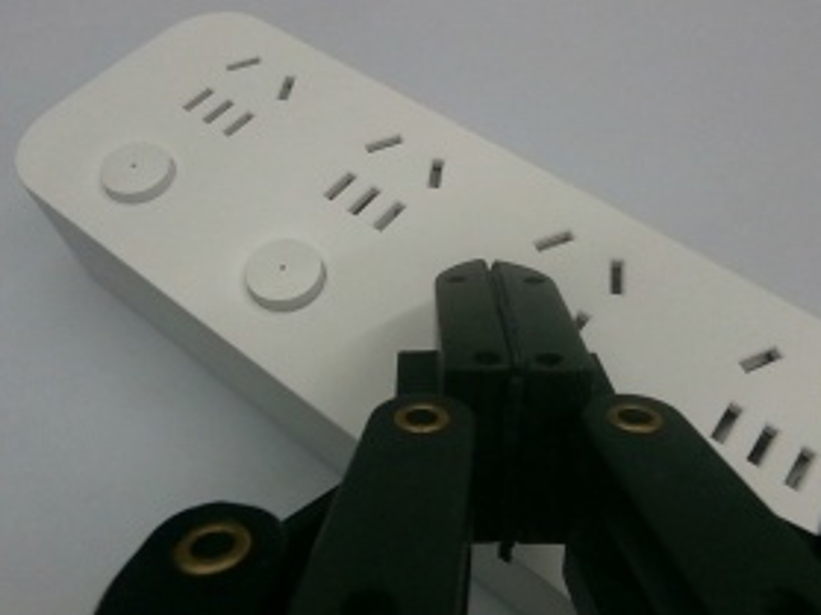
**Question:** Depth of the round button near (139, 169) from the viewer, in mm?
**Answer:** roughly 127 mm

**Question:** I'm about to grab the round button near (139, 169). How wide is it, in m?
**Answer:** roughly 0.013 m

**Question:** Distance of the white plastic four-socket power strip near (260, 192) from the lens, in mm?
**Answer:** roughly 126 mm

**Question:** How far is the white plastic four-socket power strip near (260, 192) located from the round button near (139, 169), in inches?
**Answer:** roughly 1.0 in

